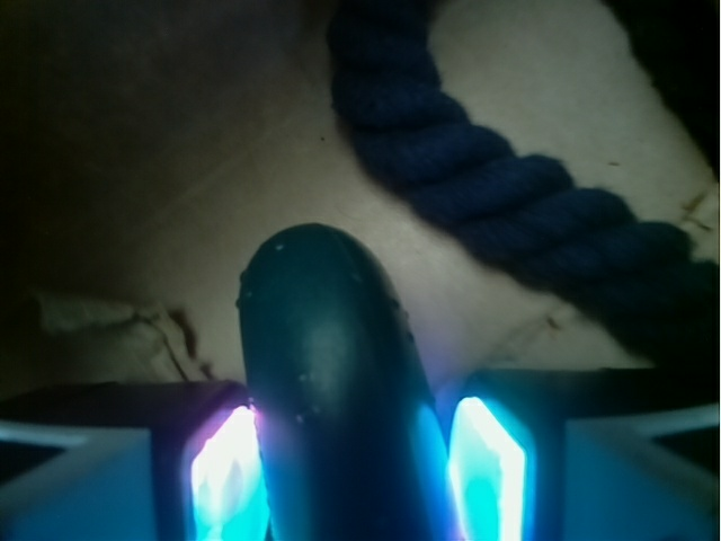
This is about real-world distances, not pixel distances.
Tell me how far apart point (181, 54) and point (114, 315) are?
0.159ft

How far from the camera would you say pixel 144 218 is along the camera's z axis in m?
0.071

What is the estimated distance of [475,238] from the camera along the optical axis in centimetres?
6.1

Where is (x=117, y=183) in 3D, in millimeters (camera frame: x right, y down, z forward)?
(-43, -18, 69)

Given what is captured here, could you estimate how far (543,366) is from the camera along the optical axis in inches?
2.50

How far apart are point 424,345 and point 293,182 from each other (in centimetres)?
3.9

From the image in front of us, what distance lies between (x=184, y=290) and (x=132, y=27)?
4.6cm

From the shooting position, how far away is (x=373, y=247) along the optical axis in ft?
0.226

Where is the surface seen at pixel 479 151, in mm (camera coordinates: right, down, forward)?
(21, -19, 56)

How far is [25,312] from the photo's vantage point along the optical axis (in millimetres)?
69

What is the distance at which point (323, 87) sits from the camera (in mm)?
72

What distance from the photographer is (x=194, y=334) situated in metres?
0.068

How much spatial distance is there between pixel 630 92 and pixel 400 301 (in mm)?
62

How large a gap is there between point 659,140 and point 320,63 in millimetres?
68

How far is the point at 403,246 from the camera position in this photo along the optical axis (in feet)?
0.225

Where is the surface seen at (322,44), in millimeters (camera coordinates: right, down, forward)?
(-4, -45, 71)

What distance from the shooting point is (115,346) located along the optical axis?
0.064 m

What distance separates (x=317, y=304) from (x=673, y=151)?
0.074 meters
